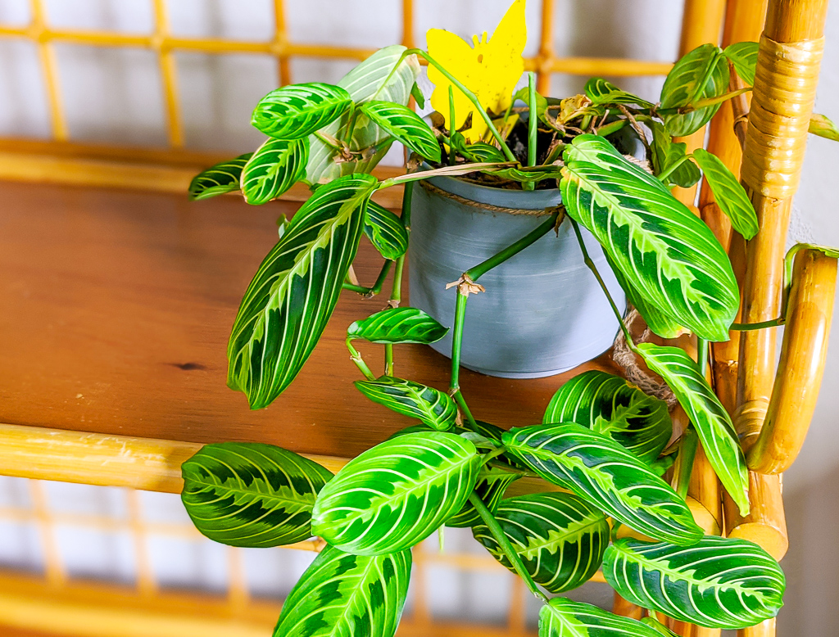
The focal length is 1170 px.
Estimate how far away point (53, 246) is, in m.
0.81
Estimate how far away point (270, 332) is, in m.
0.51
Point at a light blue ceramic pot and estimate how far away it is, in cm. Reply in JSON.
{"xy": [518, 291], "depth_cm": 60.3}
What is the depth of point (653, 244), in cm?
46.7
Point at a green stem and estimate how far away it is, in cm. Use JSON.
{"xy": [603, 286], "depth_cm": 56.7}
